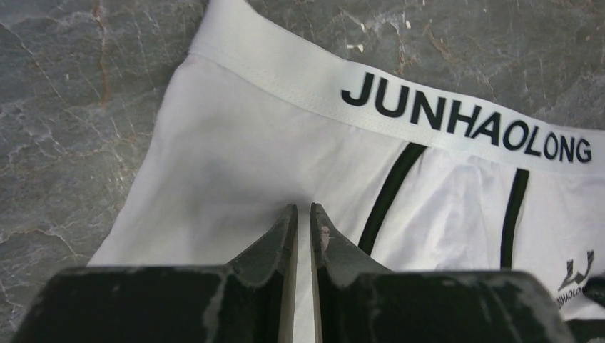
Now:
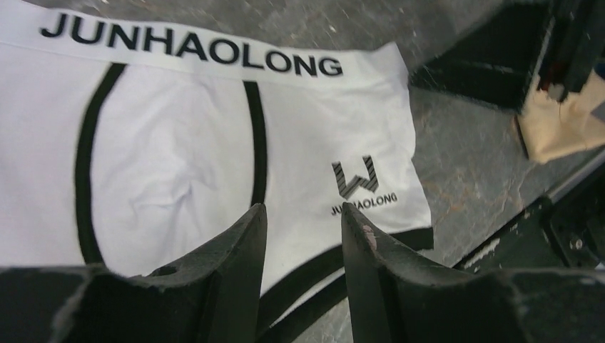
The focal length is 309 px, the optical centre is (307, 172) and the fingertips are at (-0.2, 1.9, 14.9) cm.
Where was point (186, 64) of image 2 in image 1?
[478, 149]
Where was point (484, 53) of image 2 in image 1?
out of view
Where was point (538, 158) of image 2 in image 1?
out of view
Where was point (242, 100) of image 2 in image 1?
[508, 190]
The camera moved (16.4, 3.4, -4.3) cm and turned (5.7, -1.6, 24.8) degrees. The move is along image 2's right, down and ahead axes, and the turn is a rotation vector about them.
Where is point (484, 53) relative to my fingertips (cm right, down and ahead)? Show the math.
In image 1: out of view, so can't triangulate
Estimated depth ≈ 18.9 cm
Right of the camera ≈ 11.0 cm
Down from the camera ≈ -7.3 cm
Offset = (right, down, depth) - fingertips = (11.0, -7.3, 18.9) - (-0.2, 1.9, 14.9) = (11.2, -9.2, 4.0) cm
Would closing now pinch that exact spot? no
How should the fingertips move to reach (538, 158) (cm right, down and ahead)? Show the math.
In image 1: out of view, so can't triangulate
Estimated depth ≈ 28.6 cm
Right of the camera ≈ 21.7 cm
Down from the camera ≈ -1.3 cm
Offset = (right, down, depth) - fingertips = (21.7, -1.3, 28.6) - (-0.2, 1.9, 14.9) = (21.9, -3.2, 13.7) cm
Would closing now pinch that exact spot? no
